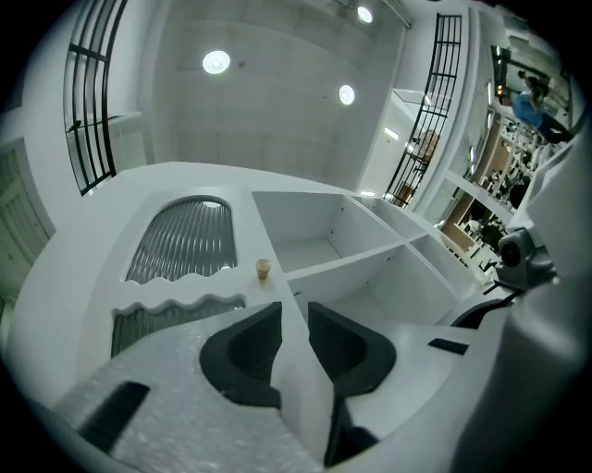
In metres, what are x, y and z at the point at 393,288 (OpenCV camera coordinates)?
(0.327, 0.182, 0.400)

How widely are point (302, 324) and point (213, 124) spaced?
3.902 m

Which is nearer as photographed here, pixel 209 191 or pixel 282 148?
pixel 209 191

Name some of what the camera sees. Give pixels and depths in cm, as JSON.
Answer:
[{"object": "knob", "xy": [263, 269], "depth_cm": 16.7}]

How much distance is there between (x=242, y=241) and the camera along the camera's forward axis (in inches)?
8.86

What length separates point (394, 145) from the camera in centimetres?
392.7

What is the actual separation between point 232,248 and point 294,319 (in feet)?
0.463

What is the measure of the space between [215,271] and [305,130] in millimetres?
4006

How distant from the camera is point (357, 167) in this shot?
164.29 inches

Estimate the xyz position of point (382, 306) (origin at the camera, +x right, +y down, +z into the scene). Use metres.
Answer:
(0.317, 0.264, 0.436)

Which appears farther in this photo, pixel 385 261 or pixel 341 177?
pixel 341 177

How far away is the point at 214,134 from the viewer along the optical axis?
99.69 inches

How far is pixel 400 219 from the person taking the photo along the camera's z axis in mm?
601

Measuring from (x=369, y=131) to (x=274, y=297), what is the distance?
5132 millimetres

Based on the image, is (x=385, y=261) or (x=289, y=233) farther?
(x=289, y=233)

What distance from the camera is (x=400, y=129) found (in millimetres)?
3546

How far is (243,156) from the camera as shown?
10.231 ft

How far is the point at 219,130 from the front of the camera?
2.523 metres
